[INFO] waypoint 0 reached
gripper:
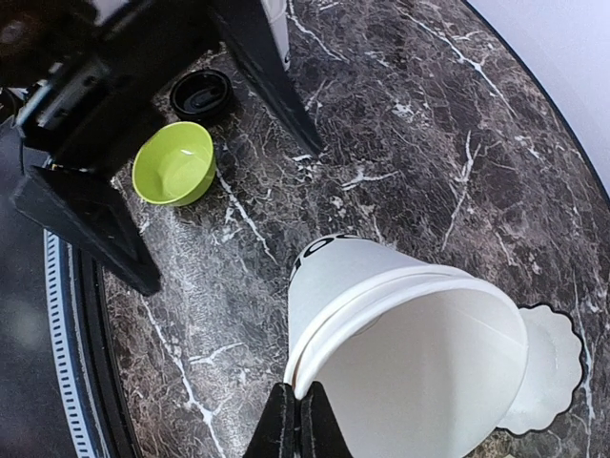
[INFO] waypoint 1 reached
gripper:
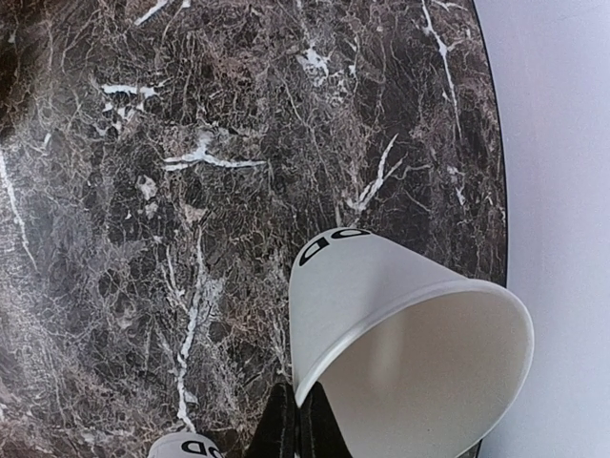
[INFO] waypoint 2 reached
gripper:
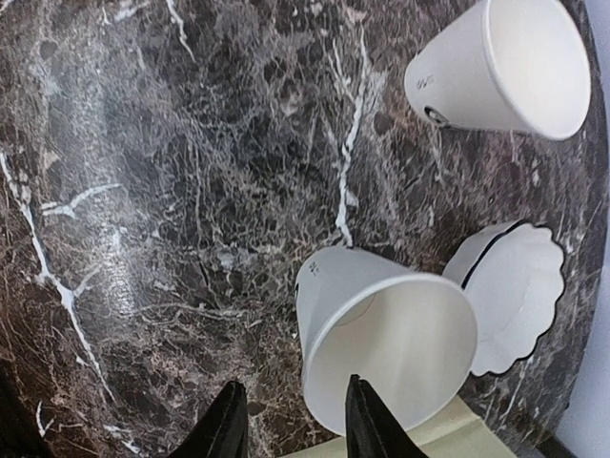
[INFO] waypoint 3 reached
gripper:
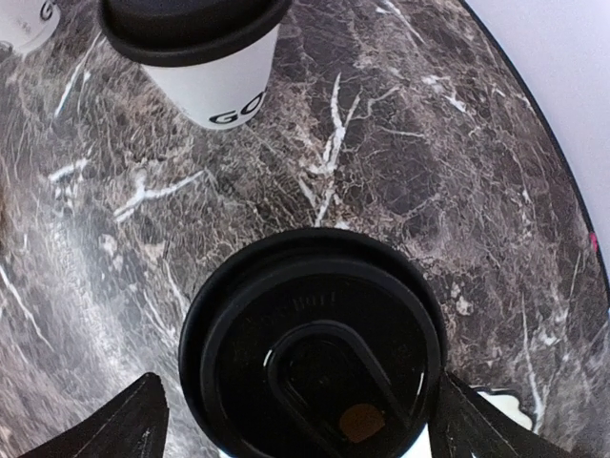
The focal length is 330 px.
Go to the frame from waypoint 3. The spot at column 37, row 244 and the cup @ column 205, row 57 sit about 7.9 inches from each other.
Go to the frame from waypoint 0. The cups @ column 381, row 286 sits 3.6 inches from the camera.
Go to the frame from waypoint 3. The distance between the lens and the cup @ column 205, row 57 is 4.3 inches.
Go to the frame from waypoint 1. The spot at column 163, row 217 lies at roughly 8.1 inches from the camera.
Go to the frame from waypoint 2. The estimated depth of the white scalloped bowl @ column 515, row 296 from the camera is 10.2 inches.
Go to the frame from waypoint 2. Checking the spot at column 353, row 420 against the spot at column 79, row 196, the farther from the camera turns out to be the spot at column 79, row 196.
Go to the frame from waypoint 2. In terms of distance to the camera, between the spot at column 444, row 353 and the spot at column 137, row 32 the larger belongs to the spot at column 137, row 32.
